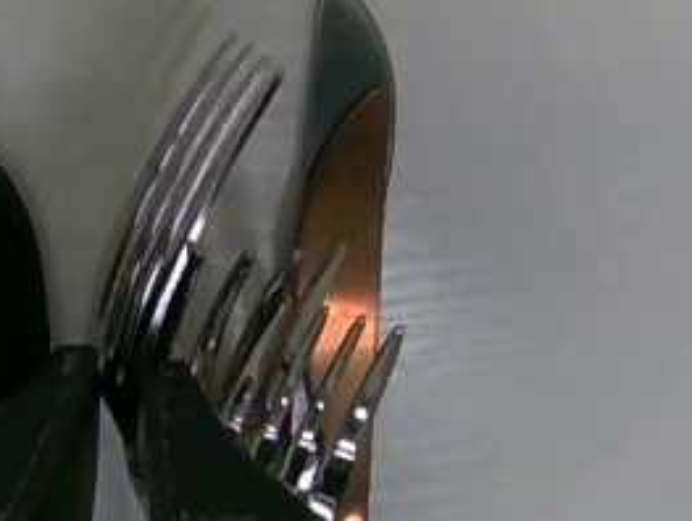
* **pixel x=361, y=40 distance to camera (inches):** 5.9
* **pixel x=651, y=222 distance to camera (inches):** 7.3
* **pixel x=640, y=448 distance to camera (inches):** 8.0
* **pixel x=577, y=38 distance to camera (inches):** 6.5
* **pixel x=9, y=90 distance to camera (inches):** 5.3
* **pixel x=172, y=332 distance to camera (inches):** 5.8
